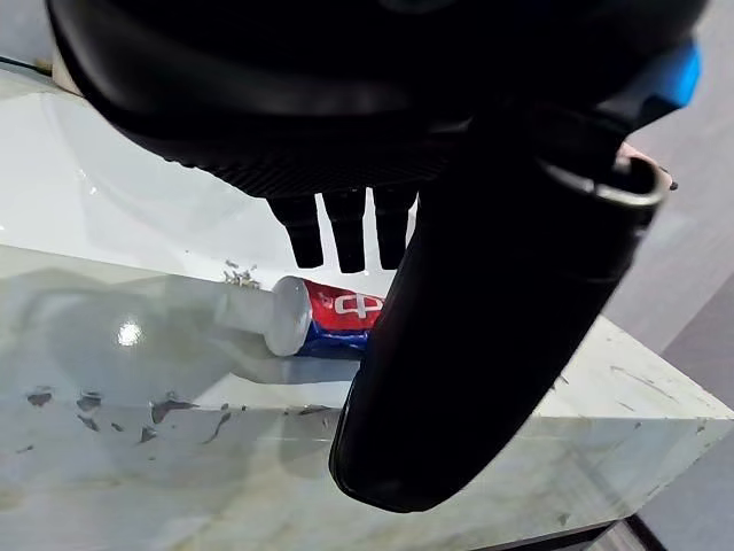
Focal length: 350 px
Input: What's the z-distance of the spot at (203, 455) from the camera in cm?
Output: 13.9
Input: What distance is the spot at (201, 416) from the camera at in cm?
Output: 12.7
Input: What's the distance between the spot at (389, 507) and the spot at (256, 431) in cm?
Output: 8.6
Input: For the spot at (256, 431) and the spot at (389, 507), how much farther from the camera is the first in cm?
Output: 6.7
Input: Distance, the spot at (201, 416) to the spot at (203, 455) in cm?
Output: 2.3
Input: What's the spatial distance between the spot at (352, 335) and the spot at (73, 305) in cm?
Output: 10.7
Input: Checking: how far is the spot at (352, 335) from my camera right now in cm?
Output: 15.9
